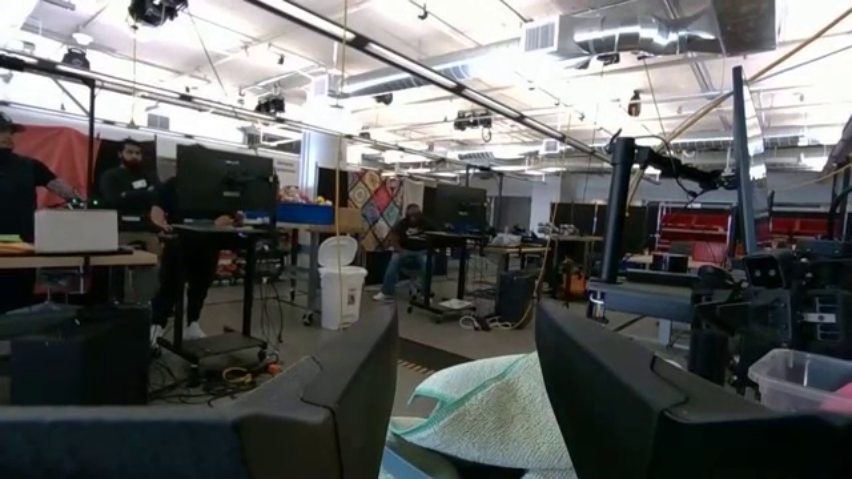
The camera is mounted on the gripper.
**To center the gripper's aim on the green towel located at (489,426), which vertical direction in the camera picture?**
Down.

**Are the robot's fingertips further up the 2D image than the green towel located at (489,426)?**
Yes.

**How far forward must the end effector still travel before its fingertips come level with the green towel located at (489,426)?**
0.138 m.

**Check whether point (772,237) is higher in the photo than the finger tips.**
Yes.

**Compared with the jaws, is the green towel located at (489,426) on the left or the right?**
Right.

